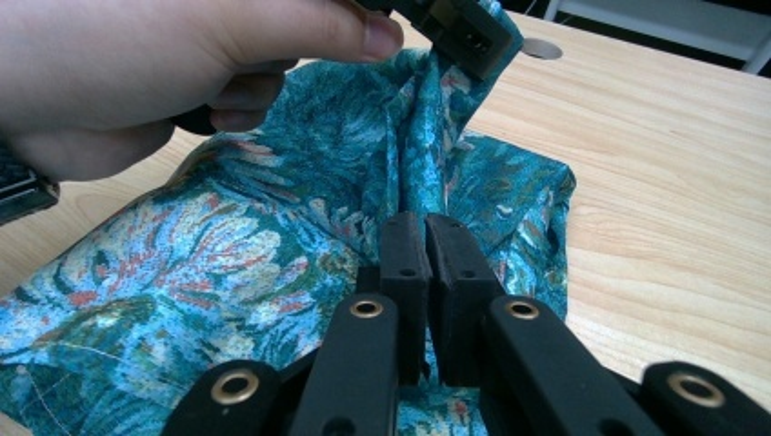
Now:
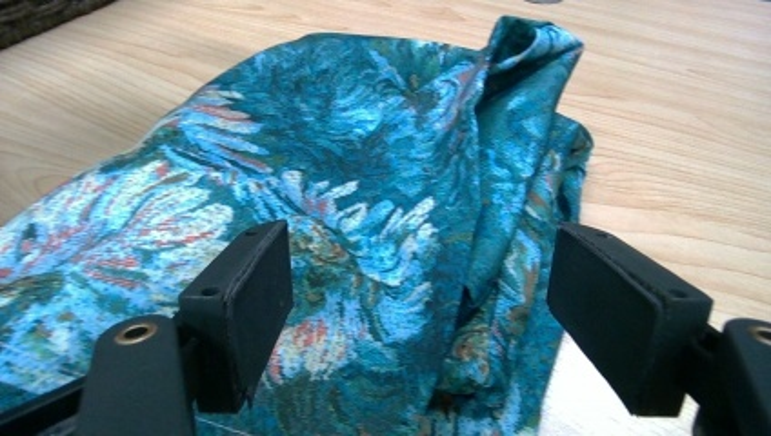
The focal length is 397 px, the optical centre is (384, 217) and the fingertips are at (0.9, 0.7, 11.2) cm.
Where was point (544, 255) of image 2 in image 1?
[538, 280]
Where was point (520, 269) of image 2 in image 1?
[520, 292]
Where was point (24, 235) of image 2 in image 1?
[96, 261]
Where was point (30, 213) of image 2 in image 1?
[93, 240]
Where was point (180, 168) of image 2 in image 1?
[229, 199]
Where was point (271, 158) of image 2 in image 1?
[297, 189]
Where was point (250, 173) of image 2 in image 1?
[284, 203]
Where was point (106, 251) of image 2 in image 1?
[184, 276]
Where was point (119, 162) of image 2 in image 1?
[167, 193]
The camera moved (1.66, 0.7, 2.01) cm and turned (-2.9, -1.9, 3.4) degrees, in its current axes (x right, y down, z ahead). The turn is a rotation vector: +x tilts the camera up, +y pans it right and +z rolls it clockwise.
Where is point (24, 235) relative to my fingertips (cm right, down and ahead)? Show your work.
Same point in image 1: (96, 261)
Lens distortion: small
Without the rotation = (96, 261) rotated by (2.9, 1.9, -3.4) degrees = (119, 256)
Parallax in x = 119 - 24 = 95 px
Pixels from centre = 119 - 384 = -265 px
Depth = (focal length · move right - pixels from centre · move ahead) / parallax = (397 · 1.66 - (-265) · 2.01) / 95 = (659.02 - (-532.65)) / 95 = 1191.67 / 95 = 12.5 cm
Right of the camera ≈ -11.5 cm
Down from the camera ≈ 0.6 cm
Offset = (right, down, depth) - fingertips = (-11.5, 0.6, 12.5) - (0.9, 0.7, 11.2) = (-12.4, -0.1, 1.3) cm
Between the fingers? no
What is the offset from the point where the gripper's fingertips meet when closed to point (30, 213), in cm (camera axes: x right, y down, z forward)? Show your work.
Same point in image 1: (93, 240)
Lens distortion: small
Without the rotation = (93, 240) rotated by (2.9, 1.9, -3.4) degrees = (115, 236)
Parallax in x = 115 - 30 = 85 px
Pixels from centre = 115 - 384 = -269 px
Depth = (focal length · move right - pixels from centre · move ahead) / parallax = (397 · 1.66 - (-269) · 2.01) / 85 = (659.02 - (-540.69)) / 85 = 1199.71 / 85 = 14.1 cm
Right of the camera ≈ -12.8 cm
Down from the camera ≈ -0.2 cm
Offset = (right, down, depth) - fingertips = (-12.8, -0.2, 14.1) - (0.9, 0.7, 11.2) = (-13.7, -0.9, 2.9) cm
Between the fingers? no
